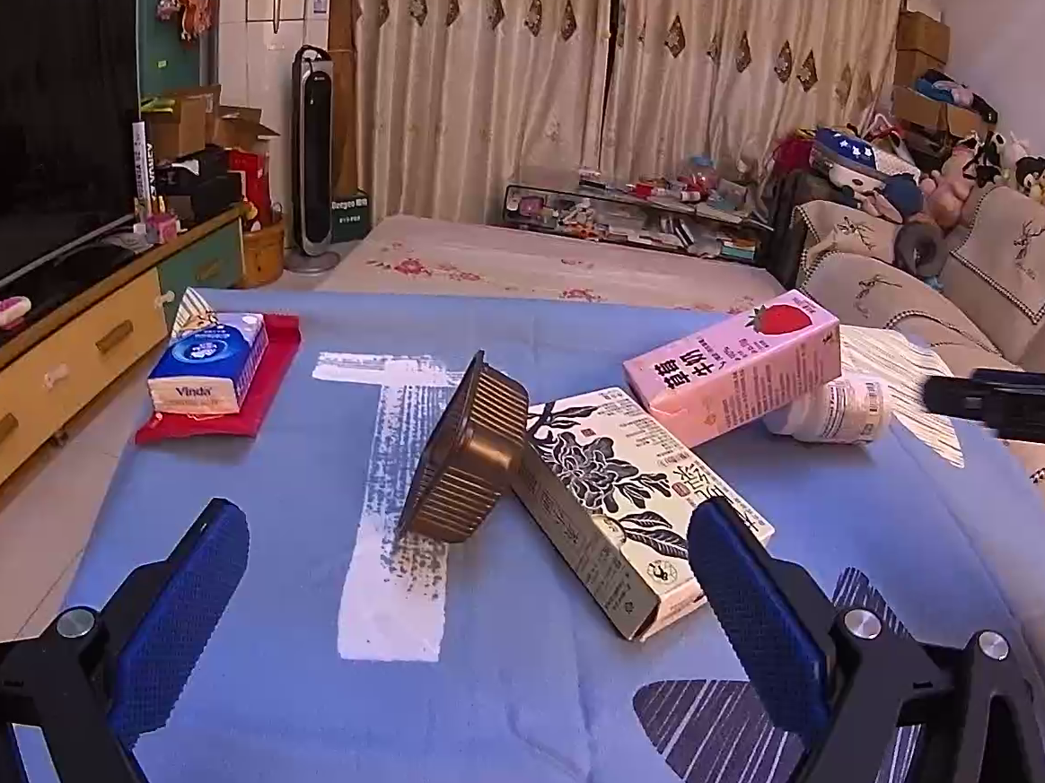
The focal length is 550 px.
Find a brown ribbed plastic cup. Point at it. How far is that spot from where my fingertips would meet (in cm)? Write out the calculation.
Where the fingertips would meet: pixel (459, 501), depth: about 13.1 cm
Brown ribbed plastic cup: pixel (466, 456), depth: about 19.2 cm
Forward = object depth - fingertip depth = 19.2 - 13.1 = 6.1 cm
Right of the fingertips: about 0.2 cm
Down from the fingertips: about 0.0 cm
Distance = sqrt(forward^2 + right^2 + down^2) = sqrt(6.1^2 + 0.2^2 + 0.0^2) = 6.1 cm
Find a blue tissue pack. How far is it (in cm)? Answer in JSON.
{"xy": [211, 362], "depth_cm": 27.6}
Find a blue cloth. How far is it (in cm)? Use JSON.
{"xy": [485, 753], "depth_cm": 14.4}
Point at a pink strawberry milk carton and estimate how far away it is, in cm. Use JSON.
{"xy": [735, 366], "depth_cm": 25.8}
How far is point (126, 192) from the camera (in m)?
1.575
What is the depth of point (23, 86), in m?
1.040
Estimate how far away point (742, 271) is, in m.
2.185
